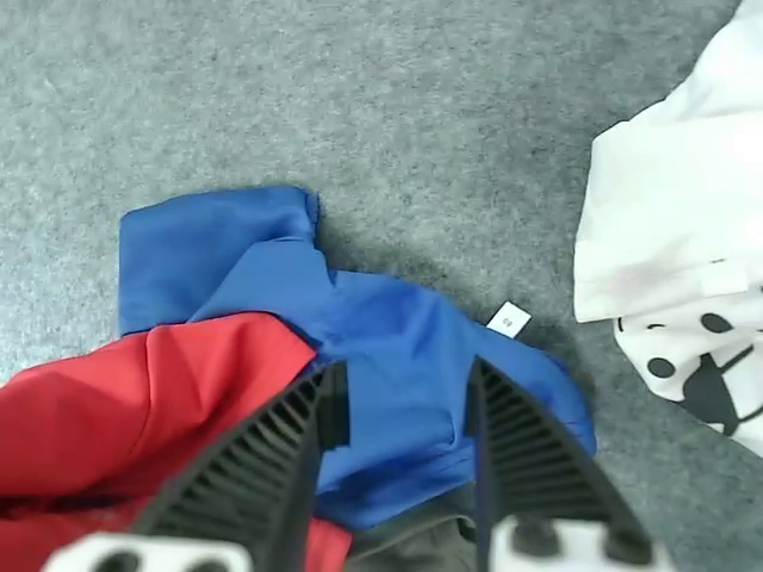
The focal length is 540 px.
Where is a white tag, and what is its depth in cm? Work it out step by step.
Pixel: (509, 318)
Edge pixels: (497, 311), (520, 330)
Apparent size = √((520 − 497)² + (330 − 311)²) = 30 px
Real size ≈ 1.5 cm
Distance = focal length × real size / apparent size = 540 × 1.5 / 30 = 27.0 cm
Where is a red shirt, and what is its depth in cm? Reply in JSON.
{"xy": [101, 423], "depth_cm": 20.9}
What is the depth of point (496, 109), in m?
0.288
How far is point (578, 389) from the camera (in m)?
0.272
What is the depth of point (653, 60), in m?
0.273
